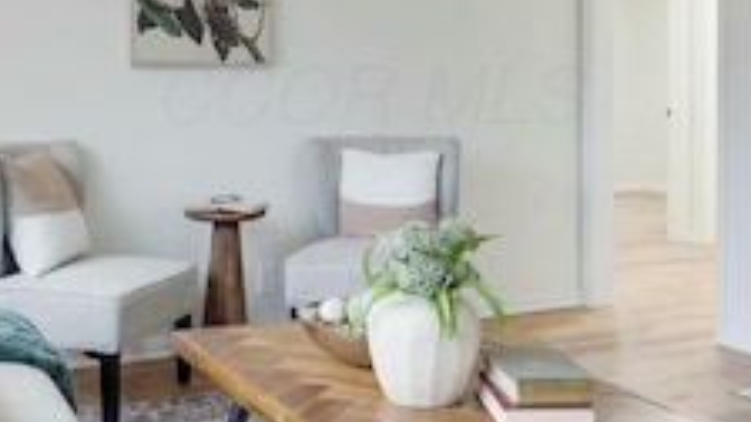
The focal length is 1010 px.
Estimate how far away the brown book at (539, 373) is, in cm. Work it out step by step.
Opposite edges: (484, 376), (593, 378)
True size ~ 19.4 cm
Apparent size = sqrt((593 - 484)**2 + (378 - 376)**2) = 109 px
Distance = focal length * true size / apparent size = 1010 * 19.4 / 109 = 179.8 cm
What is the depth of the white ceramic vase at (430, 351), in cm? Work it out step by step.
Opposite edges: (366, 348), (481, 348)
True size ~ 21.1 cm
Apparent size = 481 - 366 = 115 px
Distance = focal length * true size / apparent size = 1010 * 21.1 / 115 = 185.3 cm
